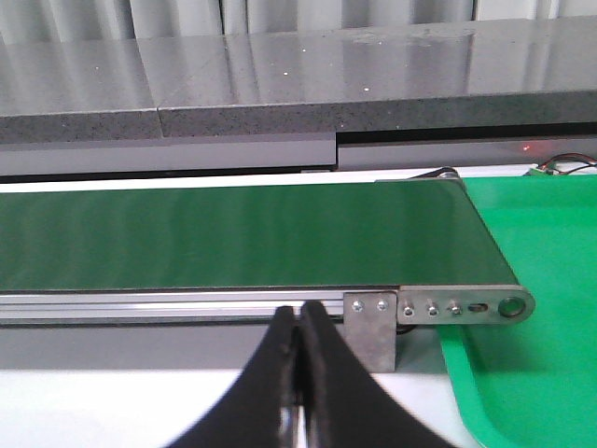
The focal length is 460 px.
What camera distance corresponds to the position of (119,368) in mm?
336

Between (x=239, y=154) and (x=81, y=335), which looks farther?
(x=239, y=154)

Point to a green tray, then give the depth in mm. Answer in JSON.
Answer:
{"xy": [541, 373], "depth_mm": 305}

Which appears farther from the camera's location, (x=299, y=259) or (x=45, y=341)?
(x=45, y=341)

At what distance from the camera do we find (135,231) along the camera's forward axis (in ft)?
1.203

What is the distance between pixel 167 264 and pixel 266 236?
75mm

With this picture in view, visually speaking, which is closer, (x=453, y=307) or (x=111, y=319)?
(x=453, y=307)

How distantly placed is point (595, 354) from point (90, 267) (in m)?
0.354

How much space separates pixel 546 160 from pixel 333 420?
619 millimetres

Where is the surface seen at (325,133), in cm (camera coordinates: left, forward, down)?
(-3.7, 58.0, -10.1)

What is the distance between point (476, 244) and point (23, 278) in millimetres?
314

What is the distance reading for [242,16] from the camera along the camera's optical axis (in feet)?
3.533

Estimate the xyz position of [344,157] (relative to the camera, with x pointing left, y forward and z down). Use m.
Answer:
(-0.065, 0.609, -0.074)

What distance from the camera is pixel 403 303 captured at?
0.286 meters

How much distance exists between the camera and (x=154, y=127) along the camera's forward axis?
579 mm

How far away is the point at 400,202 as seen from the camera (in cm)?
38.3

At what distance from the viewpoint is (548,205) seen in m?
0.485

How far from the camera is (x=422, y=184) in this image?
16.08 inches
